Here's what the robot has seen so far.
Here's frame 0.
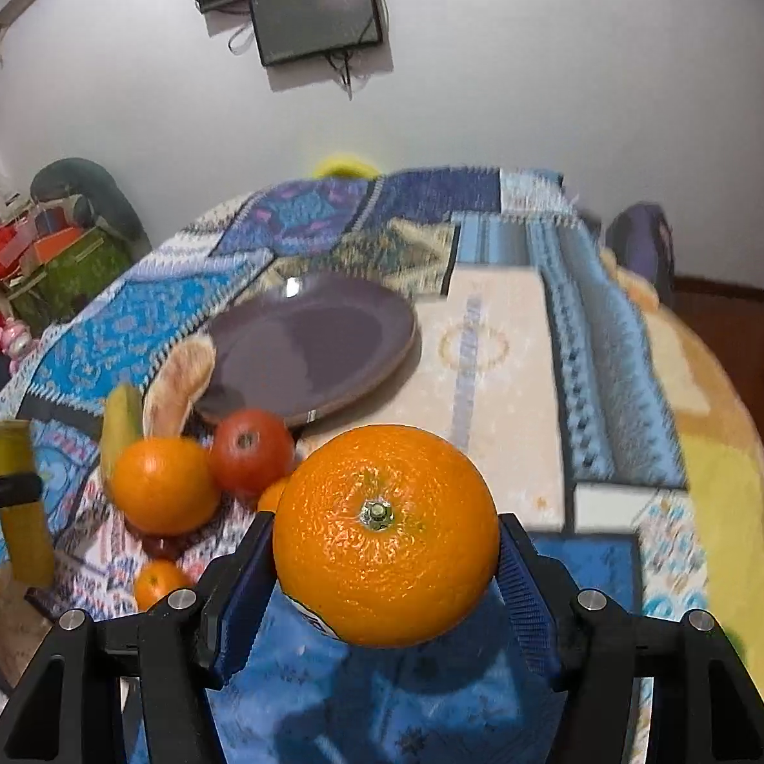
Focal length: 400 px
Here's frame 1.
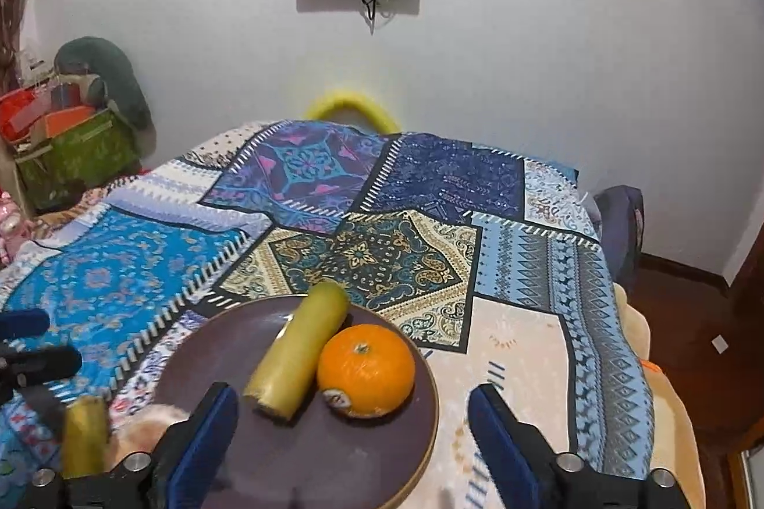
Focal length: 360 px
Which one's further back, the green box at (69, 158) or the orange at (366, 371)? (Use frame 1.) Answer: It's the green box.
